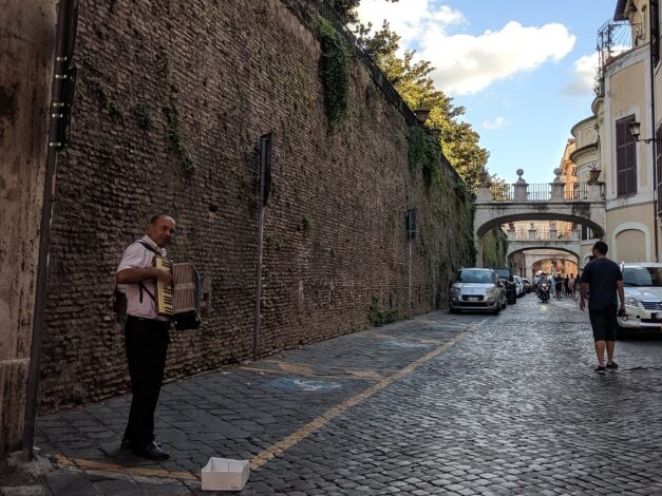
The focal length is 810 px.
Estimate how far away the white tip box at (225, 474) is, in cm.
484.5
